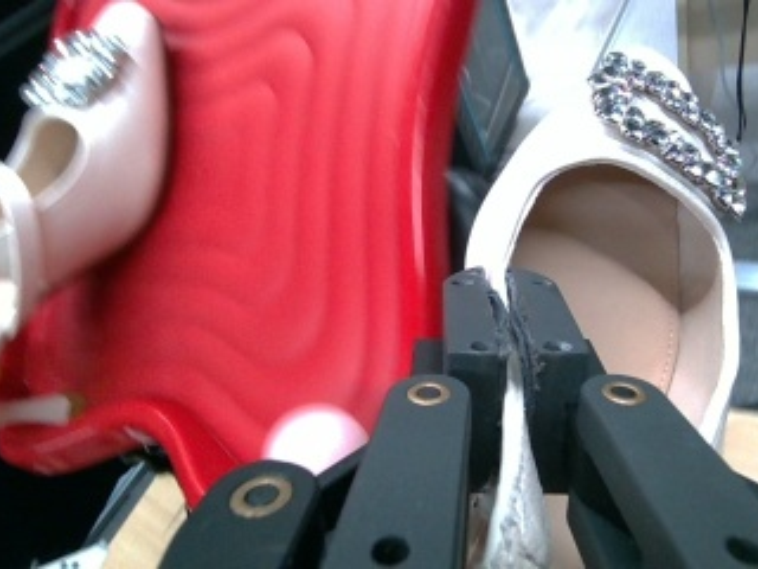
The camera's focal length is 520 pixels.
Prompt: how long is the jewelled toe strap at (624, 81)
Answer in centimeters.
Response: Approximately 5.4 cm.

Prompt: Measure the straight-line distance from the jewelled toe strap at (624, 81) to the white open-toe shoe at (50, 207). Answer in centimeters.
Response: 23.2 cm or so.

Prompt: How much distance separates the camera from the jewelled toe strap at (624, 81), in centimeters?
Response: 13.9 cm from the camera.

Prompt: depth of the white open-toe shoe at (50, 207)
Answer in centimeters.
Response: It's about 21.7 cm away.

